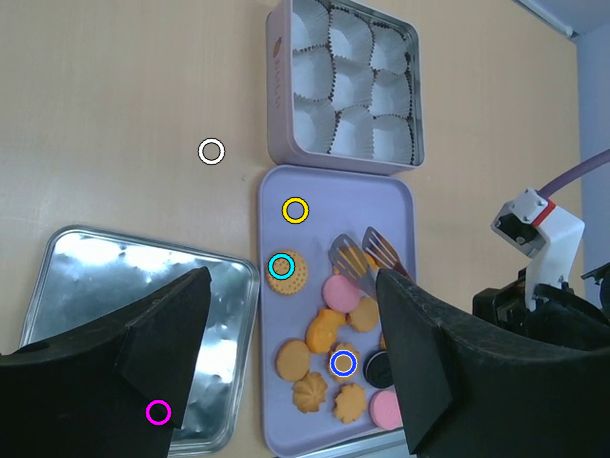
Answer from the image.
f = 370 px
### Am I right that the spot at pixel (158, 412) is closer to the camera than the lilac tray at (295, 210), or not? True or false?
true

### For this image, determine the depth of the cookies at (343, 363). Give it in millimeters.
422

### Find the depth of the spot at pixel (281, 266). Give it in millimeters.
399

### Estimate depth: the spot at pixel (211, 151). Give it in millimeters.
381

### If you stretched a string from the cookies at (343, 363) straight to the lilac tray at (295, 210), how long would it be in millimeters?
181

